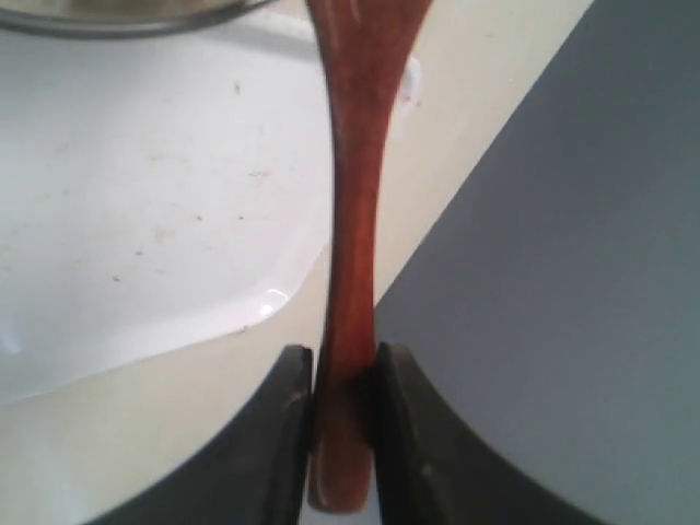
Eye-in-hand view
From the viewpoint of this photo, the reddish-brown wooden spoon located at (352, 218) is 9 cm away.
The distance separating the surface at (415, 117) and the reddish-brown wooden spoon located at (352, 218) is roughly 23 cm.
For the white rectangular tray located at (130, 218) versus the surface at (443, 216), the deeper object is the surface at (443, 216).
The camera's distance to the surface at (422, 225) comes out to 44 cm.
